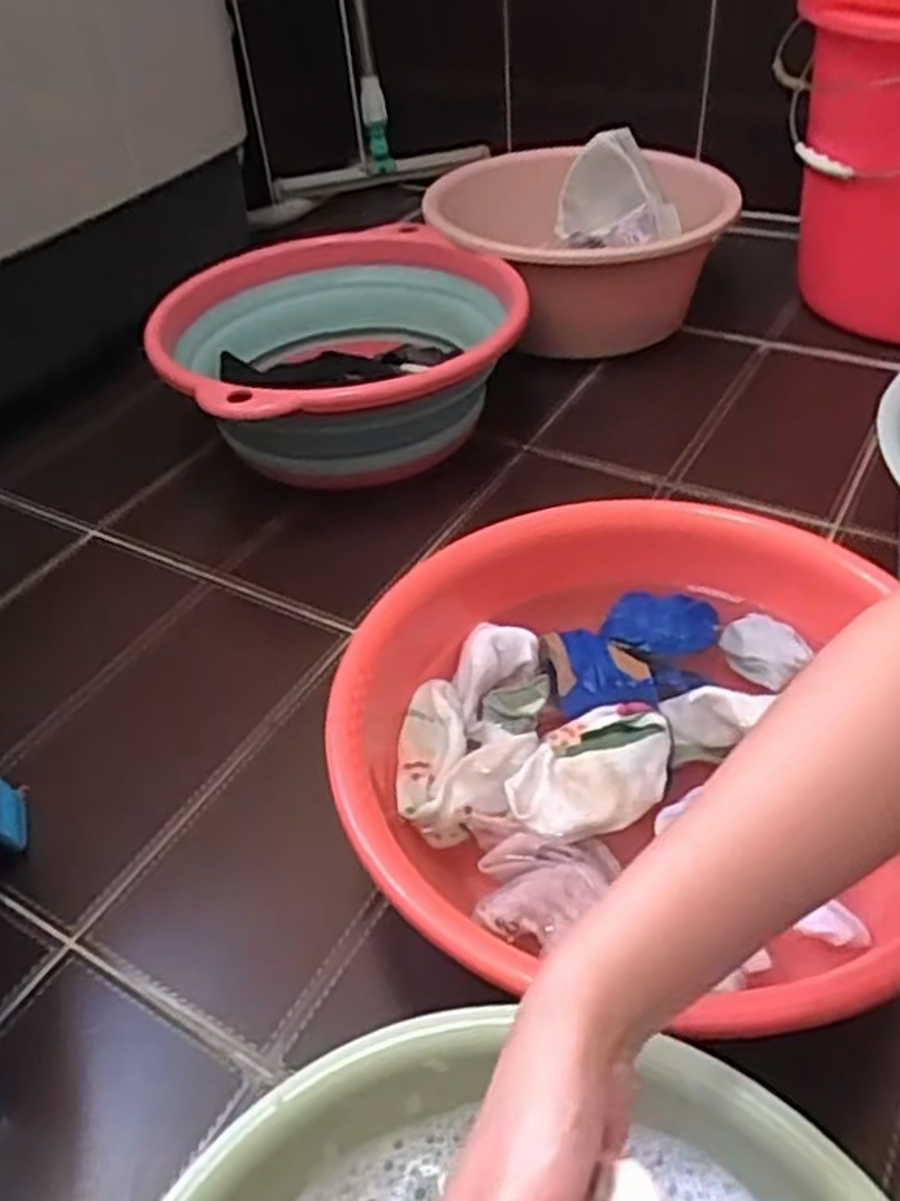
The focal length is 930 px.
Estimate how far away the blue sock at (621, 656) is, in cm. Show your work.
Endpoints: (547, 663), (720, 627)
Physical size ≈ 11.6 cm
Size in pixels = √((720 - 547)² + (663 - 627)²) = 177 px
Distance from the camera = focal length × physical size / size in pixels = 930 × 11.6 / 177 = 60.9 cm
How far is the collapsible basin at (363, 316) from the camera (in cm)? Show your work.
Endpoints: (145, 355), (528, 292)
Physical size ≈ 38.5 cm
Size in pixels = √((528 - 145)² + (355 - 292)²) = 388 px
Distance from the camera = focal length × physical size / size in pixels = 930 × 38.5 / 388 = 92.3 cm
